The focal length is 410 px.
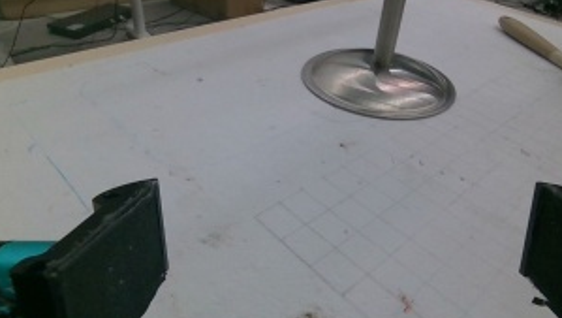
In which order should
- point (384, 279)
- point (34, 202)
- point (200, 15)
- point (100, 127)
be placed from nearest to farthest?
point (384, 279)
point (34, 202)
point (100, 127)
point (200, 15)

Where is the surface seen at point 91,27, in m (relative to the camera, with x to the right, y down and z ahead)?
(-0.878, -0.608, 1.967)

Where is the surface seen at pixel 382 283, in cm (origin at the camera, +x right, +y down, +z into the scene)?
(5.3, 6.5, 20.9)

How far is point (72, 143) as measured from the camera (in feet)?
0.96

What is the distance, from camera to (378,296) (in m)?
0.20

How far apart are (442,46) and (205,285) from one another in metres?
0.43

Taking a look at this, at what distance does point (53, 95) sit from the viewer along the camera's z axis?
0.35 metres

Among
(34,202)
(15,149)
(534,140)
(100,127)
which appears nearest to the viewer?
(34,202)

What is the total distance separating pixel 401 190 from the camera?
0.27m

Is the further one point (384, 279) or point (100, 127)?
point (100, 127)

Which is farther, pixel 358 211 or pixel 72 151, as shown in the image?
pixel 72 151

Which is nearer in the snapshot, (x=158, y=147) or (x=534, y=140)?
(x=158, y=147)

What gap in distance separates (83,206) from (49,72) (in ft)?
0.63

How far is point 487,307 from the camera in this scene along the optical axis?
198 millimetres

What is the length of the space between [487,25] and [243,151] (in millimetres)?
475

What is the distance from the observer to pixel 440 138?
1.072ft

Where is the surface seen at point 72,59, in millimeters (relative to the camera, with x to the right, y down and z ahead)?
(-199, -95, 405)

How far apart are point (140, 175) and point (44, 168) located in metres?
0.06

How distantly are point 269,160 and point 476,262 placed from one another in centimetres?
14.8

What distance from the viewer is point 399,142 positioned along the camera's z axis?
31.8 cm

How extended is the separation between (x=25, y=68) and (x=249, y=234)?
0.29 meters

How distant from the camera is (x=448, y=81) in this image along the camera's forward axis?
1.320ft

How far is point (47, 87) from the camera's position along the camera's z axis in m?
0.36
